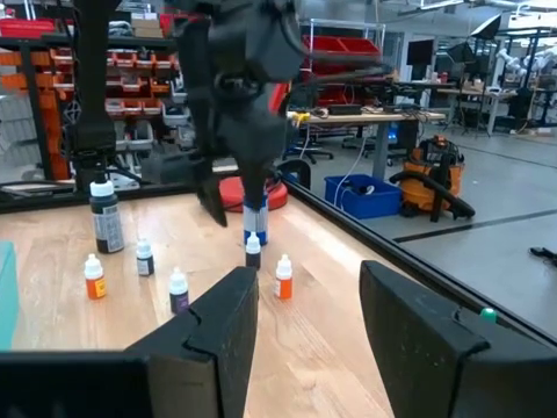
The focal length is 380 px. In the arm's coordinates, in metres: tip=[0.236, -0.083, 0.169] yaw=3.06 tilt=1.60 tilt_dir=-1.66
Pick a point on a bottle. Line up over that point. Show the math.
Bottle: at (92, 266)
Going straight down, the gripper lands: below the image
Gap right in the image ≈ -0.202 m
Gap up in the image ≈ 0.263 m
Image right, in the arm's axes = (cos(yaw), sin(yaw)) = (cos(3.06), sin(3.06)) = (-0.997, 0.082)
Image up, in the arm's axes = (-sin(yaw), cos(yaw)) = (-0.082, -0.997)
Move = gap right × image right + gap up × image up = -0.202 × (-0.997, 0.082) + 0.263 × (-0.082, -0.997) = (0.180, -0.279) m
New position = tip + move = (0.236, -0.083) + (0.180, -0.279) = (0.416, -0.362) m
Length of the move = √(0.180² + (-0.279)²) = 0.332 m
Lined up to begin with (within 0.02 m)? 0.332 ≥ 0.02, so no
